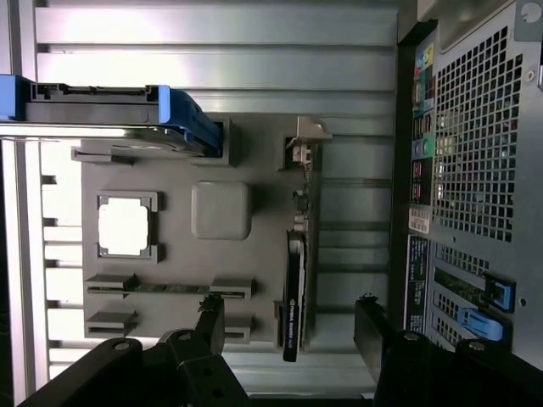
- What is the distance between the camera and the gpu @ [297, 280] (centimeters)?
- That's 23.1 centimeters.
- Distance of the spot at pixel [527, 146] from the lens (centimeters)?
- Close to 15.4 centimeters.
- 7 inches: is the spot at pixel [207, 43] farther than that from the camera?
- Yes.
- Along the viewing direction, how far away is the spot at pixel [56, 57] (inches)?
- It's 12.0 inches away.
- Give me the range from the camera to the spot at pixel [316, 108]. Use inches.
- About 11.8 inches.
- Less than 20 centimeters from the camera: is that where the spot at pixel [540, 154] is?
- Yes.
